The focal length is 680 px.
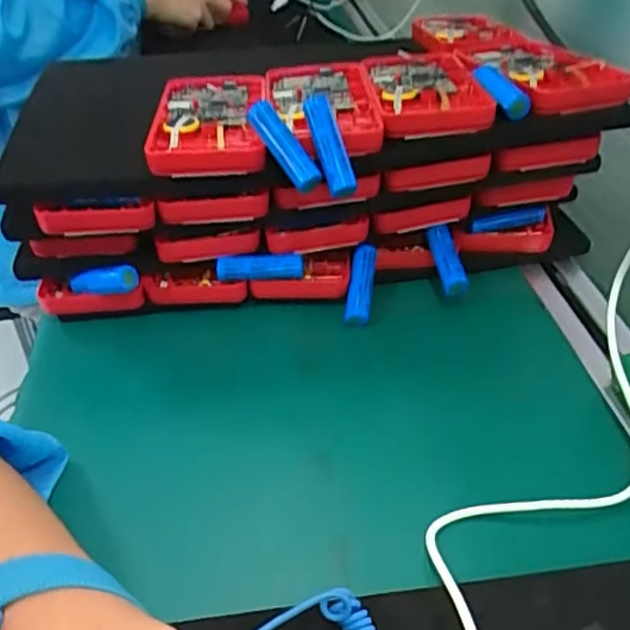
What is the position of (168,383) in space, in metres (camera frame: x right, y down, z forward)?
(-0.091, 0.043, 0.416)

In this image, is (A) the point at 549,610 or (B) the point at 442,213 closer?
(A) the point at 549,610

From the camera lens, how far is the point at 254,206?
0.383m

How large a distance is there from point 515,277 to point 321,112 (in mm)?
175

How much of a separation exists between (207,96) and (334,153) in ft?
0.375

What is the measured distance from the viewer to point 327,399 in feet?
1.305

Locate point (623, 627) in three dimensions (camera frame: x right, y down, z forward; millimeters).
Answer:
(112, 113, 238)

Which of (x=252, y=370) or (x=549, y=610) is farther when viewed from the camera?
(x=252, y=370)

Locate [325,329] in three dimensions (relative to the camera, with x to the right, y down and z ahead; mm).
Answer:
(6, 9, 412)

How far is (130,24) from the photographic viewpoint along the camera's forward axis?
764 millimetres

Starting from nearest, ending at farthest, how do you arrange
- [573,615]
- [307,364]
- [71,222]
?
[573,615], [71,222], [307,364]

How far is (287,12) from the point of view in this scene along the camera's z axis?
38.61 inches

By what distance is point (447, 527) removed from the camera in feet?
0.933

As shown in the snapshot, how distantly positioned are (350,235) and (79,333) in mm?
177

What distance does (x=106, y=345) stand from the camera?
417 mm

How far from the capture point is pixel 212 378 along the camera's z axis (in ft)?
1.353

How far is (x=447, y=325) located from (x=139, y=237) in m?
0.188

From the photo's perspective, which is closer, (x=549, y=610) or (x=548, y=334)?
(x=549, y=610)

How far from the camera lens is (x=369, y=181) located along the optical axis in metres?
0.386

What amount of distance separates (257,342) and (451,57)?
238mm

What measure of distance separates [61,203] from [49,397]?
0.405 feet

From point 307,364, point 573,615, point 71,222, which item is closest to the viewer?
point 573,615

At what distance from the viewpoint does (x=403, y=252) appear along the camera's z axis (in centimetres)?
43.5
